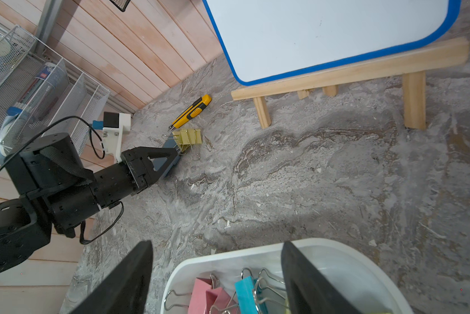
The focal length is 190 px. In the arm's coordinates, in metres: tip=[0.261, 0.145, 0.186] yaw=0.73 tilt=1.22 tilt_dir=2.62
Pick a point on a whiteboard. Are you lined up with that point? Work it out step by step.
Whiteboard: pixel (293, 25)
Going straight down, the gripper lands at: (324, 273)
Error right in the picture ≈ 0.071 m, after correcting for the viewing angle (in raw pixels, the point is left of the landing spot)
Error up in the picture ≈ 0.202 m
Picture right, in the arm's axes = (cos(yaw), sin(yaw)) = (cos(0.73), sin(0.73)) = (0.745, 0.667)
Picture up, in the arm's axes = (-sin(yaw), cos(yaw)) = (-0.667, 0.745)
Move = error right × picture right + error up × picture up = 0.071 × (0.745, 0.667) + 0.202 × (-0.667, 0.745) = (-0.082, 0.198) m
Target = tip + move = (0.261, 0.145) + (-0.082, 0.198) = (0.179, 0.343) m
Length of the move = √((-0.082)² + 0.198²) = 0.214 m
Lined up (within 0.02 m)? 0.214 ≥ 0.02, so no
